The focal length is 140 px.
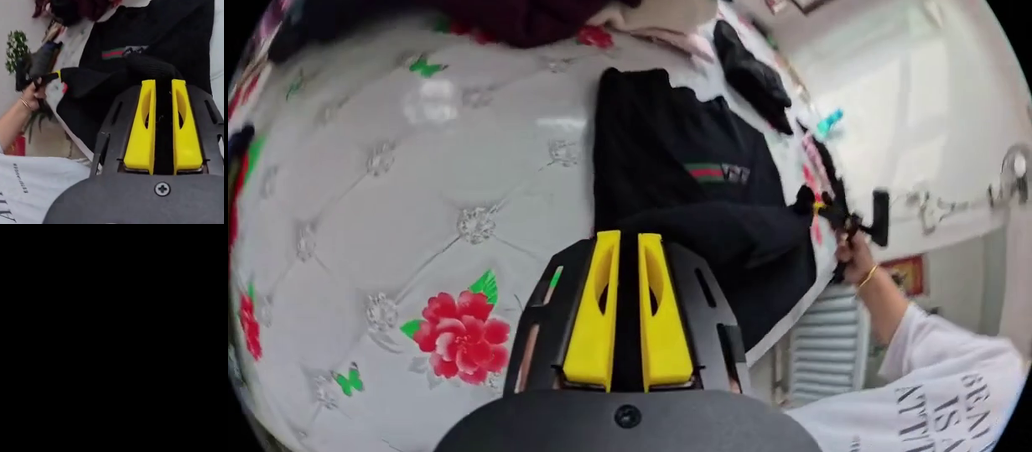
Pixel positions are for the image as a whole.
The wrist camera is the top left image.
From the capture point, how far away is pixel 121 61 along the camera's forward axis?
0.396 meters

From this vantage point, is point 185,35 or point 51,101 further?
point 51,101

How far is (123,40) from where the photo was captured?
40.4 centimetres

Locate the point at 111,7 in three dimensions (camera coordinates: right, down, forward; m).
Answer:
(-0.042, -0.516, 0.565)

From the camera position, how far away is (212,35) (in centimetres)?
20.0

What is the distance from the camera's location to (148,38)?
1.045ft

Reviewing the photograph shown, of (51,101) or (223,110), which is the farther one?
(51,101)

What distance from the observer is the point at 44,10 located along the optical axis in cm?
140.9

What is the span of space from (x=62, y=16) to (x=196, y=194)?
3.685ft

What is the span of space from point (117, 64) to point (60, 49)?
896mm

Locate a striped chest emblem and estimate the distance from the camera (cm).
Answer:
(118, 52), 41.5 cm

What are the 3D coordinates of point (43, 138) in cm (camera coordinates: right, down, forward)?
(-107.0, 43.2, 206.2)

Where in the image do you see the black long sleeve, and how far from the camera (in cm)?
(166, 26), 27.5 cm

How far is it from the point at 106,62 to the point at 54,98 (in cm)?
58.6

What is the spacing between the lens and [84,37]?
2.389ft

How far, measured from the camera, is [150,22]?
32.2 cm

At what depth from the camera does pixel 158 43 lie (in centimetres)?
28.8

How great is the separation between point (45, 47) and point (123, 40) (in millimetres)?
945

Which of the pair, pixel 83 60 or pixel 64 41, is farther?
pixel 64 41
